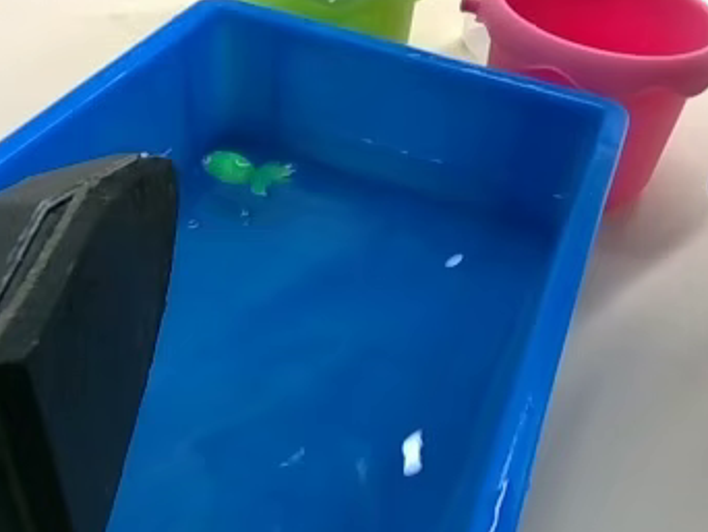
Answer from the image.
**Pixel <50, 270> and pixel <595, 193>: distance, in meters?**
0.219 m

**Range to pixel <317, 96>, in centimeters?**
34.2 cm

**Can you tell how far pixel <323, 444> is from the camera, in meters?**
0.250 m

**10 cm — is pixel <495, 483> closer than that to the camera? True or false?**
false

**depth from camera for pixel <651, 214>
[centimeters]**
37.8 cm

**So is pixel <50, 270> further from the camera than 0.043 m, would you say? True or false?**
true

